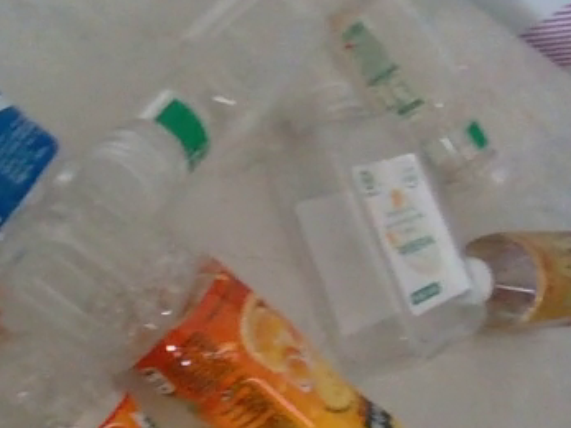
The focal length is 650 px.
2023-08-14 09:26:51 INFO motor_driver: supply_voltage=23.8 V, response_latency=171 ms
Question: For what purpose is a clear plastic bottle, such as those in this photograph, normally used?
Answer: A clear plastic bottle is normally used to hold and store liquids.

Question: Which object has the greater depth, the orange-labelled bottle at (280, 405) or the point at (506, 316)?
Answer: The point at (506, 316).

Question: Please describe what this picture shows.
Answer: The picture shows a slightly blurred view of several clear plastic bottles and some colourful packaging lying on a pale surface.

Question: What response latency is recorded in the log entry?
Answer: The recorded response latency is 171 ms.

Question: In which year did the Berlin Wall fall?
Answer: The Berlin Wall fell in 1989.

